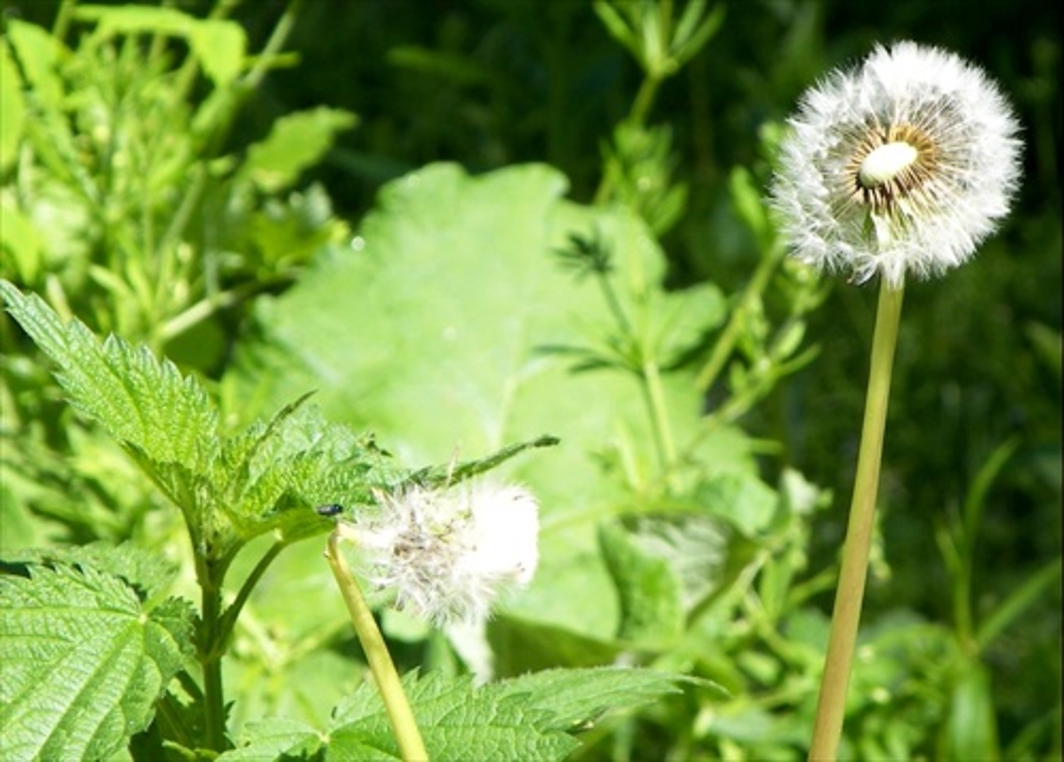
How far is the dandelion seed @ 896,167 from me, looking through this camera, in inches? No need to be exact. 18
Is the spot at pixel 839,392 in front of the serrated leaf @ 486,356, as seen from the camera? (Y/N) N
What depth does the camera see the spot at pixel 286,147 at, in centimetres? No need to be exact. 71
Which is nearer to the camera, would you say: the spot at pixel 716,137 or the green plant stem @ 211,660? green plant stem @ 211,660
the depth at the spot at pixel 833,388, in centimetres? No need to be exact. 88
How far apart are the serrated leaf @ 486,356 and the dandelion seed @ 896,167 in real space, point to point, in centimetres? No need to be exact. 31
